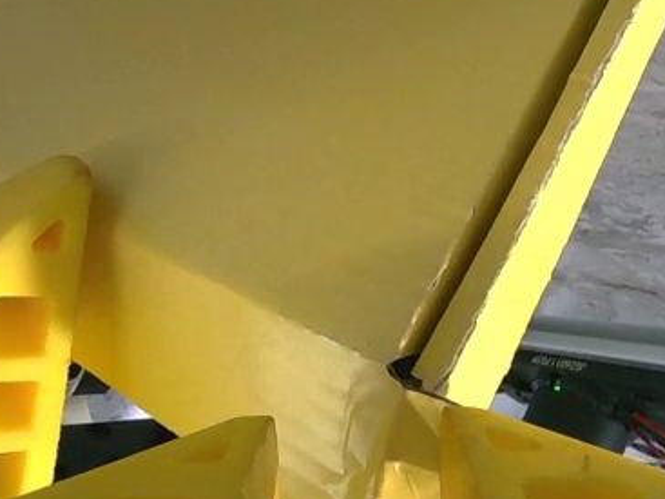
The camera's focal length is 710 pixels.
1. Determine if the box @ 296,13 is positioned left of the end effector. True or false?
true
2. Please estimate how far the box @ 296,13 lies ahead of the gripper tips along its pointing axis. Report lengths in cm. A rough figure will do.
about 7cm
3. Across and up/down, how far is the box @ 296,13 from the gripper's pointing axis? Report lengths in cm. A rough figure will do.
1cm to the left; 4cm up
